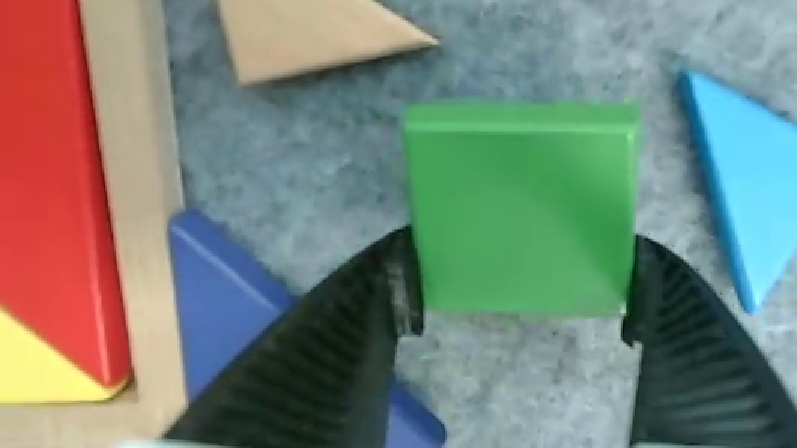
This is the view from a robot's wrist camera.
Is the width of the green square shorter than 10mm? Write 1 for yes and 0 for no. -> 0
Across the image, toward the light blue triangle at column 775, row 175, which way does the yellow triangle at column 36, row 375 need to go? Left or right? -> right
Getting the green square to the yellow triangle at column 36, row 375 means moving it which way on screen, right or left? -> left
